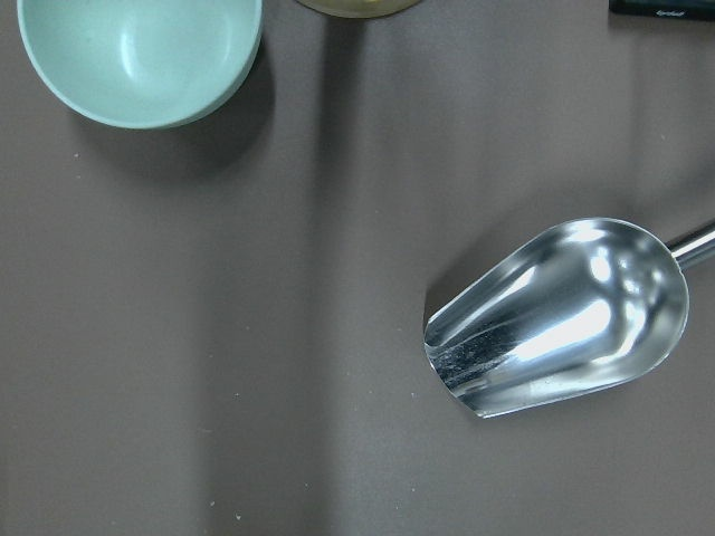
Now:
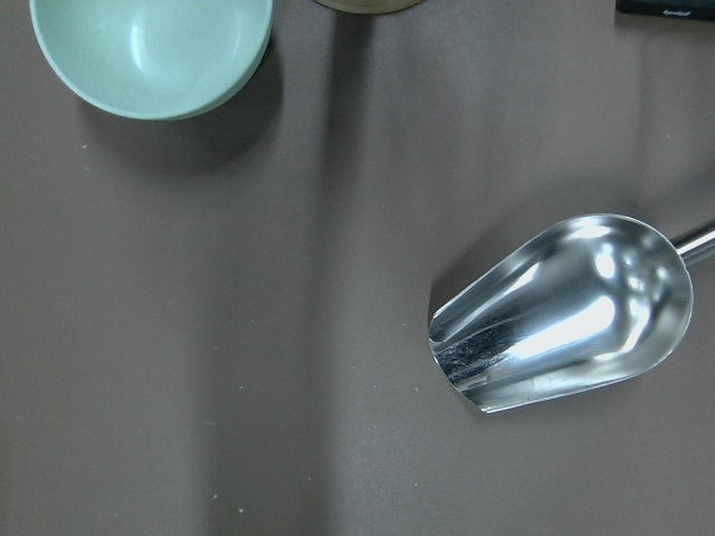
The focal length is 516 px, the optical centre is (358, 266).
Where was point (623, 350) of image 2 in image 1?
[620, 353]
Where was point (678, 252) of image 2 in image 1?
[673, 256]
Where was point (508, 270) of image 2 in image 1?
[504, 274]
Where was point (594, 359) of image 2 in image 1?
[591, 362]
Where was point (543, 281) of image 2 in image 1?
[539, 285]
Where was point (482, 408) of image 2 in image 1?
[478, 413]
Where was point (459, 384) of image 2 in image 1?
[456, 389]
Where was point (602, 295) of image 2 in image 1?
[598, 298]
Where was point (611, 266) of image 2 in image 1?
[607, 269]
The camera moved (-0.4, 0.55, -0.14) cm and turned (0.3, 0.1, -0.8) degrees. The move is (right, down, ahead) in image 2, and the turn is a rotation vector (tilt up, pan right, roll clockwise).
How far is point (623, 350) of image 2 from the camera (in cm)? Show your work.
Same point in image 1: (620, 353)
Lens distortion: small
Without the rotation = (620, 353) rotated by (-0.3, -0.1, 0.8) degrees = (618, 359)
Parallax in y = 359 - 350 = 9 px, too small to triangulate
Estimated depth ≈ 29.7 cm
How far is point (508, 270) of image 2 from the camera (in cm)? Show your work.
Same point in image 1: (504, 274)
Lens distortion: small
Without the rotation = (504, 274) rotated by (-0.3, -0.1, 0.8) degrees = (503, 279)
Parallax in y = 279 - 270 = 9 px, too small to triangulate
Estimated depth ≈ 30.6 cm
